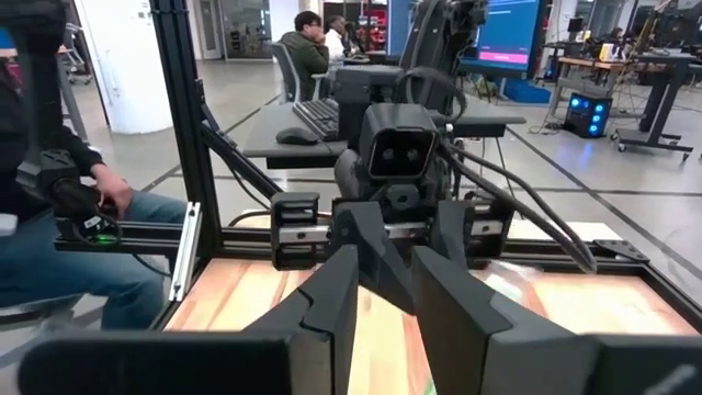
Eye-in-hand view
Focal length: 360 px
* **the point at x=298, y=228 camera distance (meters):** 0.248
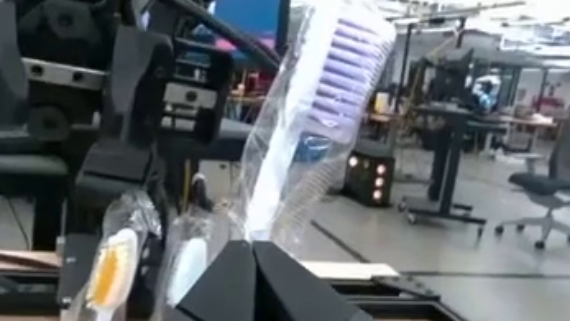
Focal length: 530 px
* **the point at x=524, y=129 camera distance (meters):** 5.393
